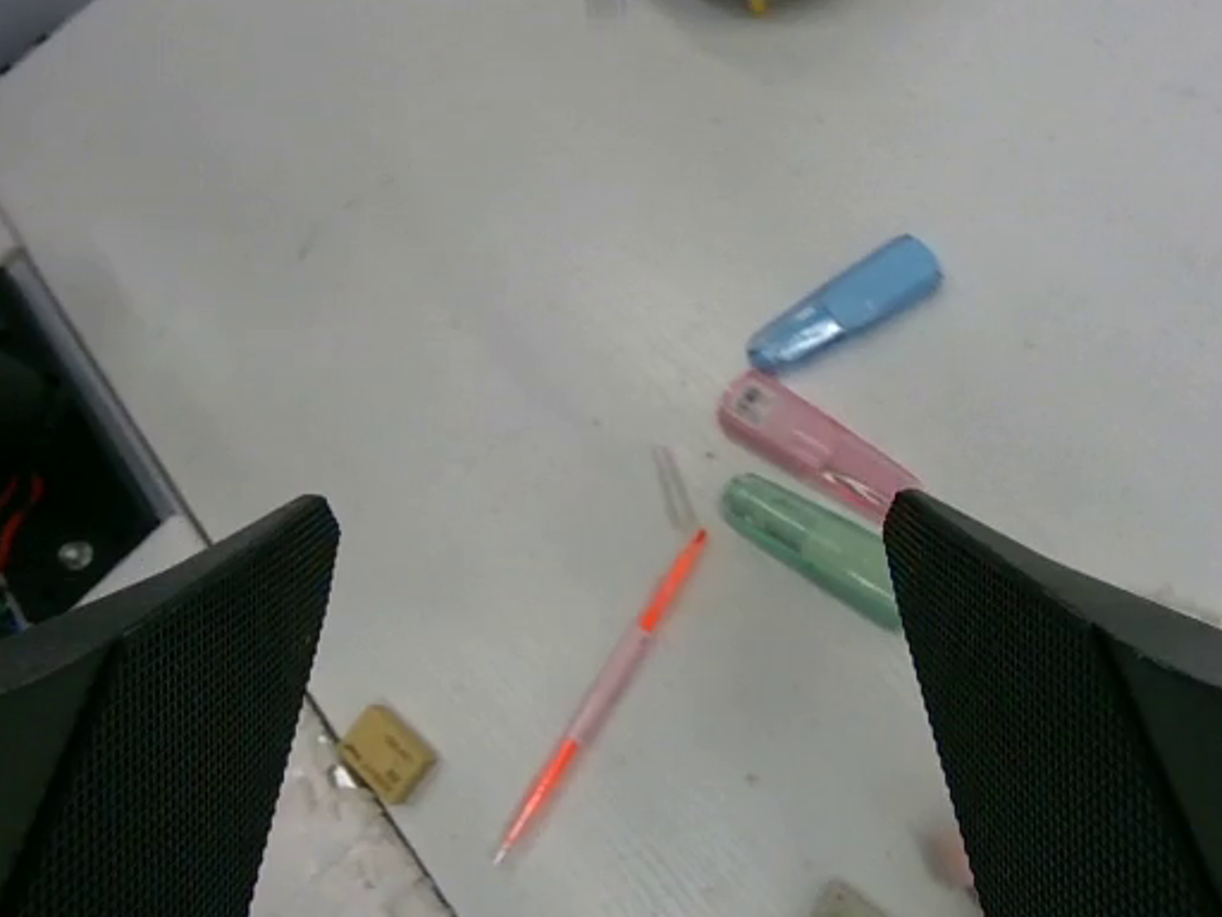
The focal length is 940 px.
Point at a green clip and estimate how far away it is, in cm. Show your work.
Location: (817, 538)
Edges: (802, 573), (841, 514)
Size in pixels = √((841 - 802)² + (573 - 514)²) = 71 px
Actual size ≈ 2.7 cm
Distance = focal length × actual size / size in pixels = 940 × 2.7 / 71 = 35.7 cm
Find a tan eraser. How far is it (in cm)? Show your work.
Location: (385, 751)
Edges: (353, 722), (416, 785)
Size in pixels = √((416 - 353)² + (785 - 722)²) = 89 px
Actual size ≈ 3.5 cm
Distance = focal length × actual size / size in pixels = 940 × 3.5 / 89 = 37.0 cm
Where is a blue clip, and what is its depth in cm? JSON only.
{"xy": [850, 302], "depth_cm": 38.0}
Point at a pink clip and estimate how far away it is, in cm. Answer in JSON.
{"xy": [817, 442], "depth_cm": 36.3}
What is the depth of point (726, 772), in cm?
34.0
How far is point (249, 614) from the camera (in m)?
0.115
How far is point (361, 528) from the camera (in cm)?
40.7
